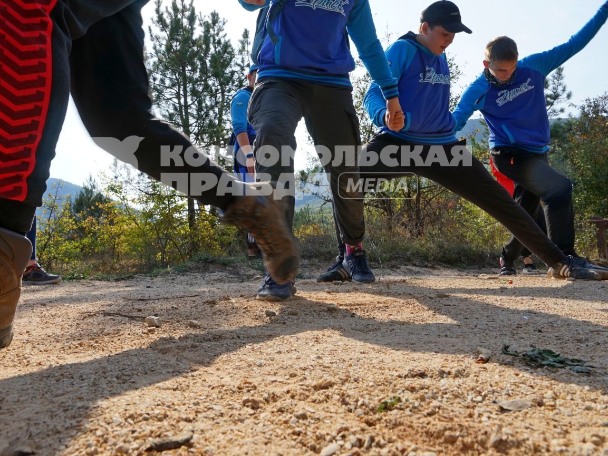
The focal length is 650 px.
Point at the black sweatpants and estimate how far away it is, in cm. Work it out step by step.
Location: (457, 182)
Opposite edges: (370, 141), (564, 256)
Size in pixels = sqrt((564 - 370)^2 + (256 - 141)^2) = 226 px
Real size: about 102.1 cm
Distance from the camera = focal length * real size / size in pixels = 650 * 102.1 / 226 = 293.7 cm
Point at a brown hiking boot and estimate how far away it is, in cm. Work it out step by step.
Location: (266, 230)
Opposite edges: (244, 184), (293, 279)
Size in pixels = sqrt((293 - 244)^2 + (279 - 184)^2) = 107 px
Real size: about 24.6 cm
Distance from the camera = focal length * real size / size in pixels = 650 * 24.6 / 107 = 149.4 cm
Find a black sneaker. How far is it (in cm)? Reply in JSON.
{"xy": [579, 270], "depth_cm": 279.9}
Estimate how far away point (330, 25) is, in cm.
247.8
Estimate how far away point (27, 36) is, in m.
1.170
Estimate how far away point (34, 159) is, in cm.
119.3
